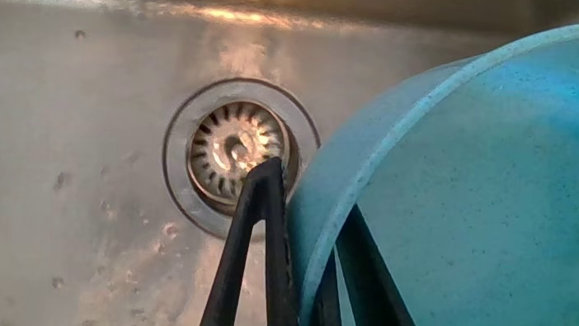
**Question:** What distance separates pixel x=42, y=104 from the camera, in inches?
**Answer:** 13.4 inches

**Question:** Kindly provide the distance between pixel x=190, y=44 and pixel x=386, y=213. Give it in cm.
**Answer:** 25.7 centimeters

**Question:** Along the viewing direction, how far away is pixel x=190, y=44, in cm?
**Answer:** 37.1 centimeters

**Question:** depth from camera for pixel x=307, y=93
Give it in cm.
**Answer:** 39.6 centimeters

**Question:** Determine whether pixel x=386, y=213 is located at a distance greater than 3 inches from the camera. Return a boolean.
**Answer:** true

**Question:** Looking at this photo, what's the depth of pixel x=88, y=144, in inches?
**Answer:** 13.7 inches

